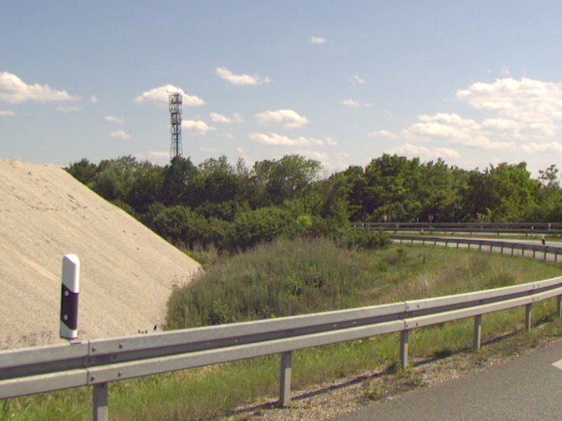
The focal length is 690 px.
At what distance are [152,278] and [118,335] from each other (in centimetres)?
1237

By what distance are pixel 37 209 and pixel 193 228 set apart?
1435 inches

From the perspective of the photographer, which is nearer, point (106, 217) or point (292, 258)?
point (292, 258)

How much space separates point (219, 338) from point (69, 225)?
13774 millimetres

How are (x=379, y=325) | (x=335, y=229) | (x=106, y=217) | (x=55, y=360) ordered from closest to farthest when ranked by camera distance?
(x=379, y=325) < (x=55, y=360) < (x=106, y=217) < (x=335, y=229)

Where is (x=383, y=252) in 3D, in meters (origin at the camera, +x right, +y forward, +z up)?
(7.73, 52.92, -3.08)

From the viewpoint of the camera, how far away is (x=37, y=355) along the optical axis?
85.9ft

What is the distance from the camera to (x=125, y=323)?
33.9m

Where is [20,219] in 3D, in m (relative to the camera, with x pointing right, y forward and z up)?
(-14.29, 37.35, -0.47)

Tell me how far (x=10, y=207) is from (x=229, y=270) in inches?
514

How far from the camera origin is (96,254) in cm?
4055

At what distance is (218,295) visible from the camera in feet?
121

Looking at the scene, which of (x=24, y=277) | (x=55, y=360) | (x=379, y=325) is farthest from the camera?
(x=24, y=277)

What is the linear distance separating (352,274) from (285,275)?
410 centimetres

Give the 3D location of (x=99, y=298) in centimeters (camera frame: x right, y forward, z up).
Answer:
(-927, 3471, -429)

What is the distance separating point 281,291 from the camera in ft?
119

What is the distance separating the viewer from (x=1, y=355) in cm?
2498

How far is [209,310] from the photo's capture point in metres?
36.5

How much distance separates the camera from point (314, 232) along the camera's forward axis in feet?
190

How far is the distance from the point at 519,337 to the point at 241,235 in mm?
51193

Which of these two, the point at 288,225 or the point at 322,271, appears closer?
the point at 322,271

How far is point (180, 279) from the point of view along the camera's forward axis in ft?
158
